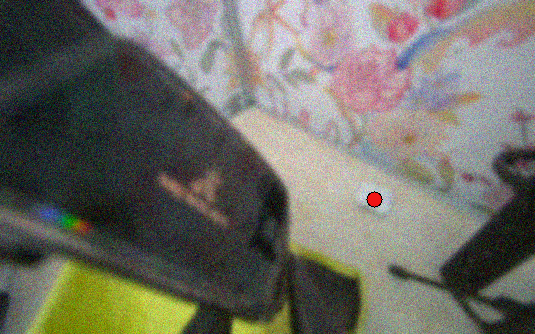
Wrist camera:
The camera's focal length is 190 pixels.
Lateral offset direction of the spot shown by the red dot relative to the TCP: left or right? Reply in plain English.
Confirmed: right.
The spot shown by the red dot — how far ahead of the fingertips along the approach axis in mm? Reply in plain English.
Something like 227 millimetres.
